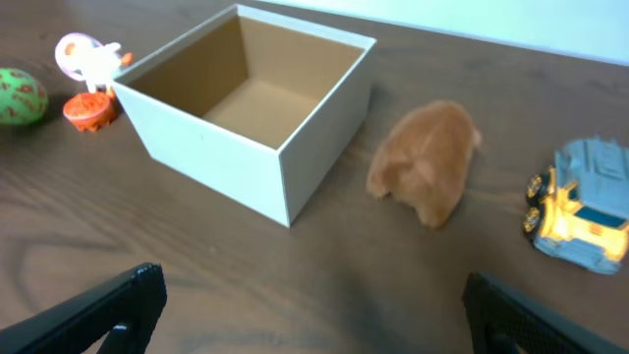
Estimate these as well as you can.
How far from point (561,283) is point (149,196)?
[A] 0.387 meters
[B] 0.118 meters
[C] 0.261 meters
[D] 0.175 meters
A
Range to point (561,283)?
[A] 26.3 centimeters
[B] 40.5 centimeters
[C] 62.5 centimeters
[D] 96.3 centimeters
A
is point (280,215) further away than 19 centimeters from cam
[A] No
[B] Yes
B
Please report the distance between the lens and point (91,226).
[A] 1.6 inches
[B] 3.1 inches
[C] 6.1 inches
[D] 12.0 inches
D
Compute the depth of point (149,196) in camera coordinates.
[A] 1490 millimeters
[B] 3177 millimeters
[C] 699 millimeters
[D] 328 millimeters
D
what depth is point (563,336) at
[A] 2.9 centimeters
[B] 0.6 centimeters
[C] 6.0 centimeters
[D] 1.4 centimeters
C
